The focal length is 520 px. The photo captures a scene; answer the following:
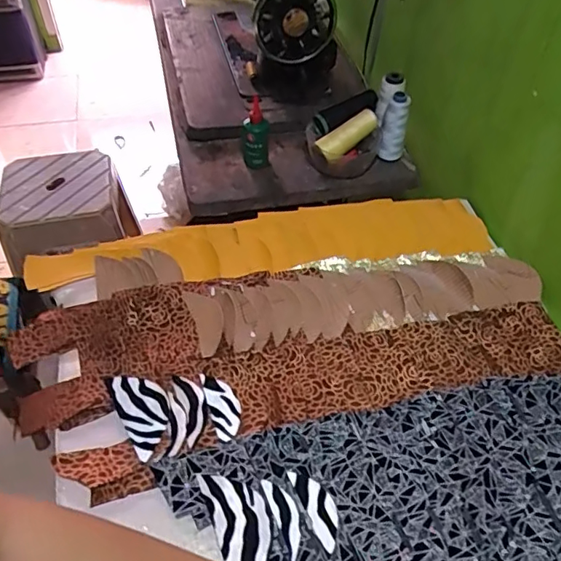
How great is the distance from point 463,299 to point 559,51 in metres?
0.32

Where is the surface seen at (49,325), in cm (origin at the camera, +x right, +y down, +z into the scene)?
(-28.3, 5.5, 65.1)

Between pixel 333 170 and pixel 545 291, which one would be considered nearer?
pixel 545 291

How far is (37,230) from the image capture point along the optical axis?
1.30 m

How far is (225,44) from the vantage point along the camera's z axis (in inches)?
45.70

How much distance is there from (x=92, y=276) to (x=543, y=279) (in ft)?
1.97

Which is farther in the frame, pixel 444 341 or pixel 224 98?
pixel 224 98

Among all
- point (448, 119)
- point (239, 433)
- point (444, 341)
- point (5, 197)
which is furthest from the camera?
point (5, 197)

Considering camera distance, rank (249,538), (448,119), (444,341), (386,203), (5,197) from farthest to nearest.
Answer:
(5,197)
(448,119)
(386,203)
(444,341)
(249,538)

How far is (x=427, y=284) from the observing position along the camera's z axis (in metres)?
0.69

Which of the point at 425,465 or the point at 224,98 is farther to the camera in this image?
the point at 224,98

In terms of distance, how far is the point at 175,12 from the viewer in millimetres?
1273

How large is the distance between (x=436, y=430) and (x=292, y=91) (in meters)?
0.70

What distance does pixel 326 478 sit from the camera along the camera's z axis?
1.710 feet

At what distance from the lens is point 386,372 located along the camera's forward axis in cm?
60.8

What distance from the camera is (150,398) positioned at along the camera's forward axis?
0.58 m

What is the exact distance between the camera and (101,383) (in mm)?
590

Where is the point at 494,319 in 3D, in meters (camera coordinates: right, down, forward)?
(0.273, 0.049, 0.662)

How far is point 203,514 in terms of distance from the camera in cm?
50.3

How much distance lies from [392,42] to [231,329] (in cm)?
71.0

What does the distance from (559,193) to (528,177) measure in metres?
0.07

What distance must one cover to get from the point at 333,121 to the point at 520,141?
0.30 metres

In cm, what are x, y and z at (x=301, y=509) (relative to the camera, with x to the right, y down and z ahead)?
(2.0, 21.9, 50.2)
